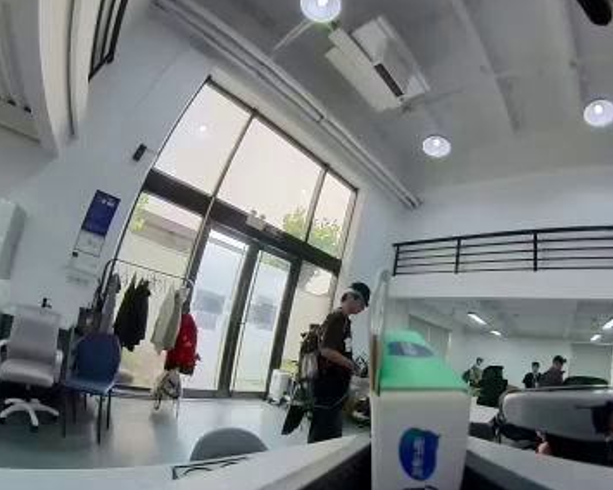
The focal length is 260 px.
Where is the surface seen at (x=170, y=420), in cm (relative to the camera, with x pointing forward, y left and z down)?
(252.0, 165.5, 179.6)

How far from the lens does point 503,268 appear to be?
3.85 m

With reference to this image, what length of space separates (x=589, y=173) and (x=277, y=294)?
6.41 metres

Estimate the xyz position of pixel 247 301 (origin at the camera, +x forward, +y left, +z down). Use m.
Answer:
(4.146, 0.933, 0.843)

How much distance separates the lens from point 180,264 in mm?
3585

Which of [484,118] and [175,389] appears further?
[484,118]

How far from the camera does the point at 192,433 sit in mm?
2317

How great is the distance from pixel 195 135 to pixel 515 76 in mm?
5374

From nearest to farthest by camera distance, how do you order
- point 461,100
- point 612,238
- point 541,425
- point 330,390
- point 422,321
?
point 541,425
point 330,390
point 612,238
point 461,100
point 422,321

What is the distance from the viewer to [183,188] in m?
3.74

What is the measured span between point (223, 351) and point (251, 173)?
9.118 feet

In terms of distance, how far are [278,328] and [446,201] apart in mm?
4628

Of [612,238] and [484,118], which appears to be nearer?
[612,238]

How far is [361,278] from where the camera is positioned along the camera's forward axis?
5.26 m

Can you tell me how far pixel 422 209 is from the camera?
599.8cm

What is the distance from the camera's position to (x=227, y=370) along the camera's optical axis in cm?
374.1

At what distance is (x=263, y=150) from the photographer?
468.6 centimetres
